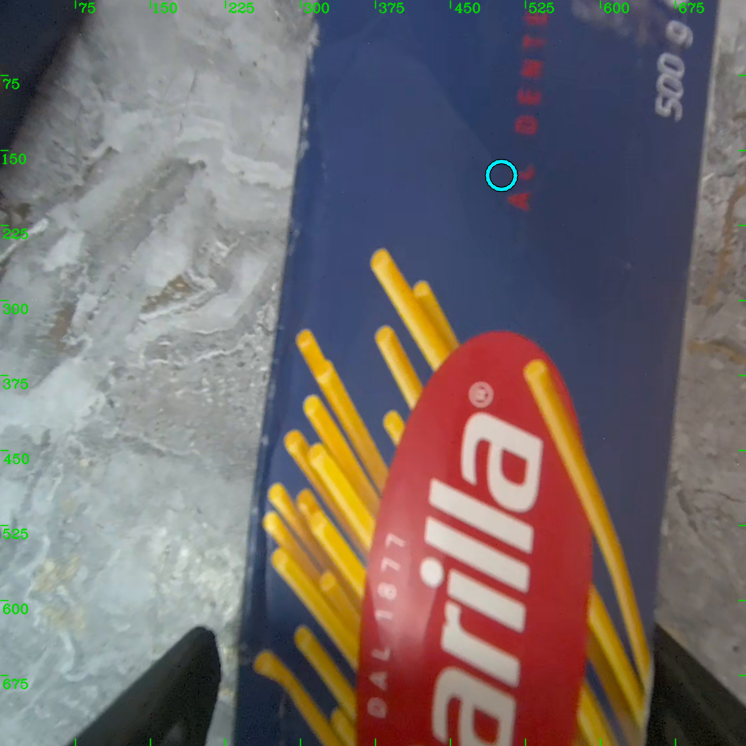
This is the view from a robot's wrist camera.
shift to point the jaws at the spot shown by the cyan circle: right 1.4 cm, up 8.5 cm
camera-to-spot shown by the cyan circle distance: 7.0 cm
